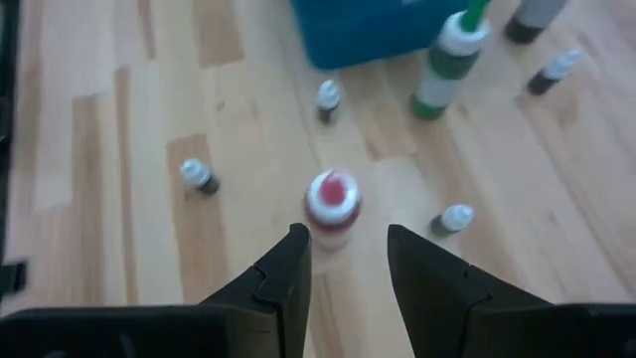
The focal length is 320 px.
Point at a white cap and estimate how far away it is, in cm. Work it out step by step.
Location: (458, 215)
Opposite edges: (441, 217), (473, 217)
Span in pixels = 473 - 441 = 32 px
True span ≈ 2.3 cm
Distance from the camera = focal length · true span / span in pixels = 320 · 2.3 / 32 = 23.0 cm
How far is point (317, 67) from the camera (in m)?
0.320
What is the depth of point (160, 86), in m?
0.323
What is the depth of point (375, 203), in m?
0.276
